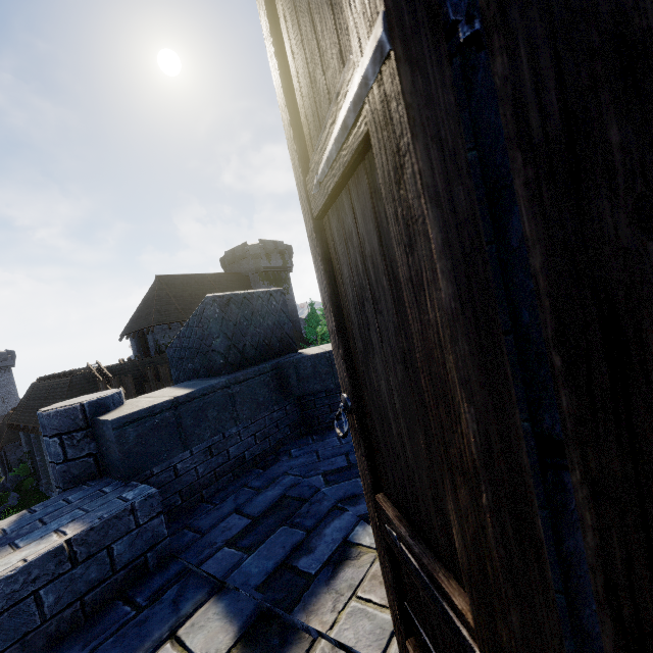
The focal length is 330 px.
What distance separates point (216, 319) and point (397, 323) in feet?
11.4

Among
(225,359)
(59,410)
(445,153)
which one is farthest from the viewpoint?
(225,359)

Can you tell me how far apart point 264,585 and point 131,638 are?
0.74 m

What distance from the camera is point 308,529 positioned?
95.3 inches

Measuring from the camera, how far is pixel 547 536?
2.20ft

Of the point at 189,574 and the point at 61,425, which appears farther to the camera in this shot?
the point at 61,425

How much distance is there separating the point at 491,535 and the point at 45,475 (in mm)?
37352

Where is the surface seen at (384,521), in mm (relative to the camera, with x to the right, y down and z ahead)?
(200, 677, 1131)

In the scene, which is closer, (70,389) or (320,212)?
(320,212)

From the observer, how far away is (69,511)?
237cm

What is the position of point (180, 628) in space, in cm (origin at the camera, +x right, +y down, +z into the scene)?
(-81, 167, 181)

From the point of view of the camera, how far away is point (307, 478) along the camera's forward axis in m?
3.16

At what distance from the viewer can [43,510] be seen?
8.17 feet

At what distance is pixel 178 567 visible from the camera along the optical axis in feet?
7.51

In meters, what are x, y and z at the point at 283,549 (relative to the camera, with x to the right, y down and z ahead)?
(-0.29, 1.52, 2.22)

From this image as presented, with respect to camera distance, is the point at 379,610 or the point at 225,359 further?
the point at 225,359

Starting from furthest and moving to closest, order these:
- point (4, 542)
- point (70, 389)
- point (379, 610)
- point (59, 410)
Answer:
1. point (70, 389)
2. point (59, 410)
3. point (4, 542)
4. point (379, 610)

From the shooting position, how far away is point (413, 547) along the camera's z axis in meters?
0.90

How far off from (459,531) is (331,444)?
3380 mm

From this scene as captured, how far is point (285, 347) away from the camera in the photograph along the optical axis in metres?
4.75

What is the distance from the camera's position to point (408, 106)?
0.49m

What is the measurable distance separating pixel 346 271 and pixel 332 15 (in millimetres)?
605

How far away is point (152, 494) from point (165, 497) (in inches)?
23.0
